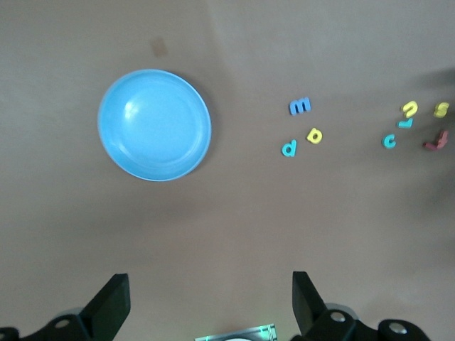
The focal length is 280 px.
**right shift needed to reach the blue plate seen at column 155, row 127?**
No.

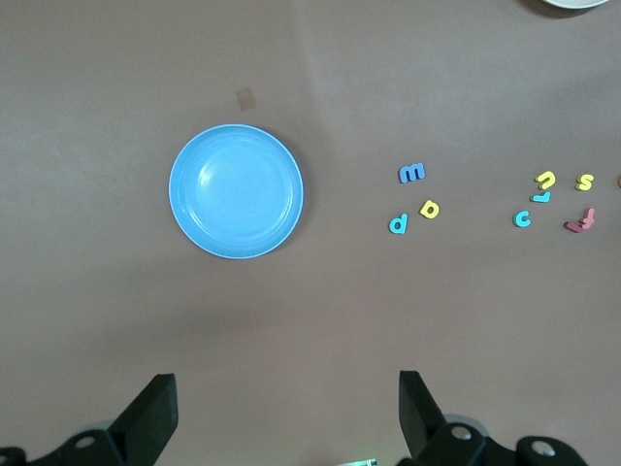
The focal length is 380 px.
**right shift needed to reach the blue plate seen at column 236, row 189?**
No.

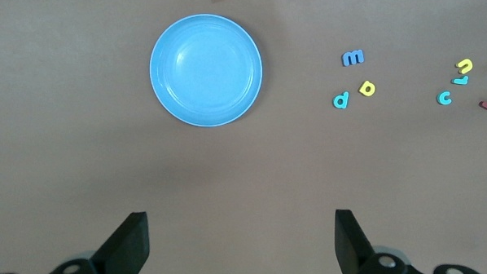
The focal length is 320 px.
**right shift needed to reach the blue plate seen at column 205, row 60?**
No.

